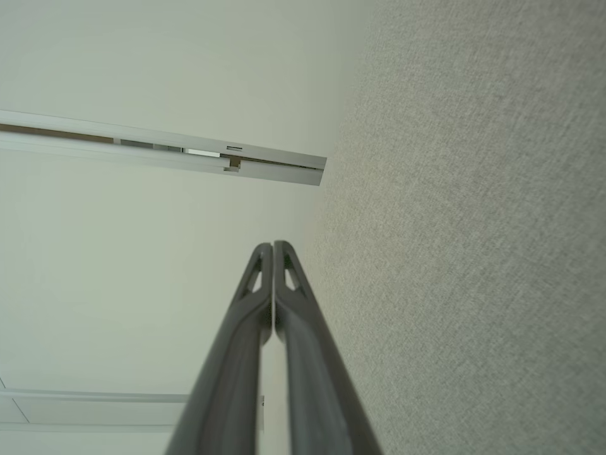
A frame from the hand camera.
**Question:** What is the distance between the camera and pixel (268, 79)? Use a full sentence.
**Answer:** The estimated depth of pixel (268, 79) from the camera is 64.4 cm.

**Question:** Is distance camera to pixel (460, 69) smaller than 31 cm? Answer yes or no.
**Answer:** Yes.

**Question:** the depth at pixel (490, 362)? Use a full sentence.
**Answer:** Seen from the camera, pixel (490, 362) lies at a depth of 16.5 cm.

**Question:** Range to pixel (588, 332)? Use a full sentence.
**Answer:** In camera coordinates, pixel (588, 332) has a depth of 13.0 cm.

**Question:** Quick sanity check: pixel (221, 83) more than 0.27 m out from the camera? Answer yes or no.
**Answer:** Yes.

